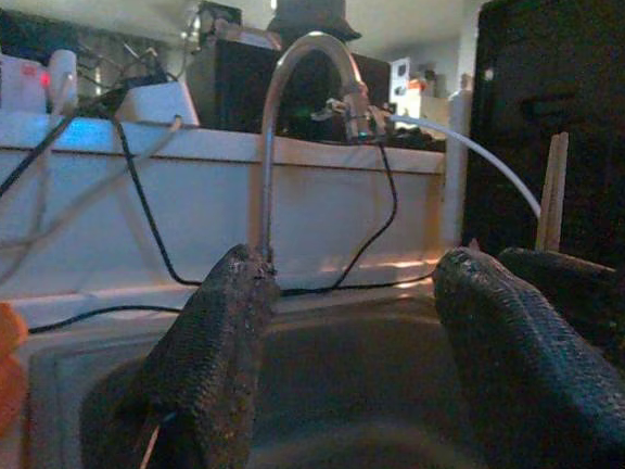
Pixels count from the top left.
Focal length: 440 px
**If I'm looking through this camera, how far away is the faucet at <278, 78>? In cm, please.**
50.6

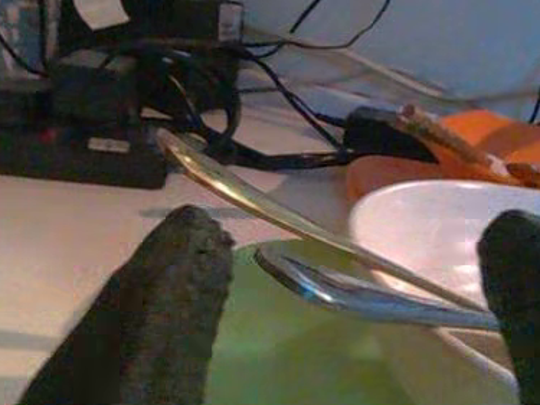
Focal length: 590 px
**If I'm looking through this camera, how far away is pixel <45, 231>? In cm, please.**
31.3

